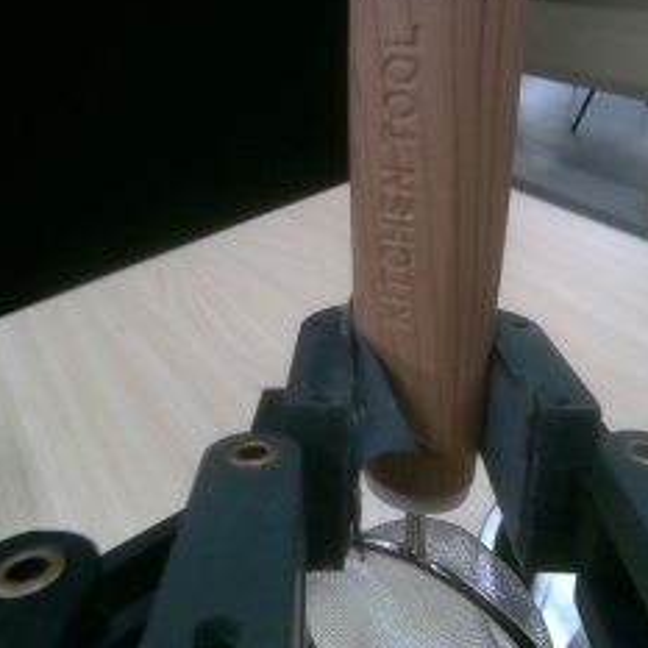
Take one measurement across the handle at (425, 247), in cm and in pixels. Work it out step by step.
Actual span ≈ 2.0 cm
Endpoints: (354, 247), (501, 247)
Apparent span = 501 − 354 = 147 px
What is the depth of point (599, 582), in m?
0.072
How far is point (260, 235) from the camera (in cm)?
58.3
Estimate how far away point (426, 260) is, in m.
0.081
